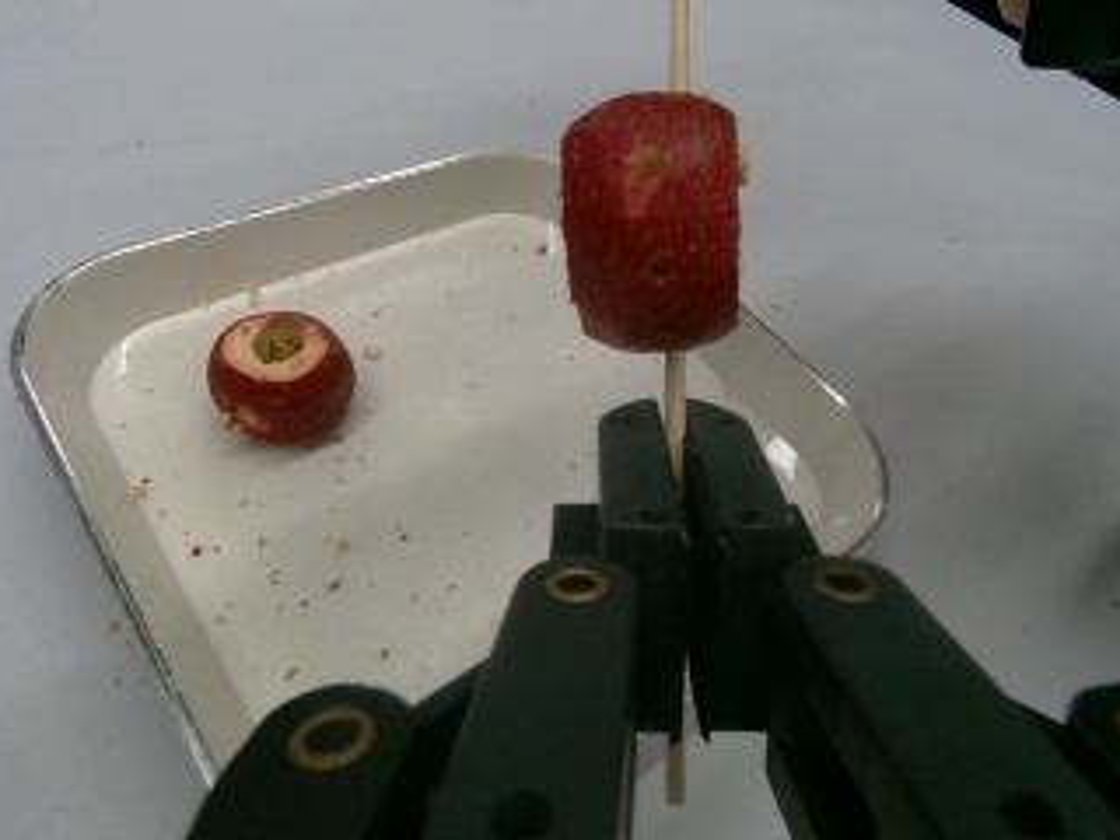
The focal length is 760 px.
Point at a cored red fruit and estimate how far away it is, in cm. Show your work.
Location: (281, 372)
Opposite edges: (208, 378), (355, 378)
Span in the image = 355 − 208 = 147 px
Actual span ≈ 2.9 cm
Depth = focal length × actual span / span in the image = 760 × 2.9 / 147 = 15.0 cm
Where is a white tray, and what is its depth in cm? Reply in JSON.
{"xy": [316, 565], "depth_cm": 15.0}
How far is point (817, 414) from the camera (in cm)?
18.7
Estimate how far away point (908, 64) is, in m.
0.36
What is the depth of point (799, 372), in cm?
18.9
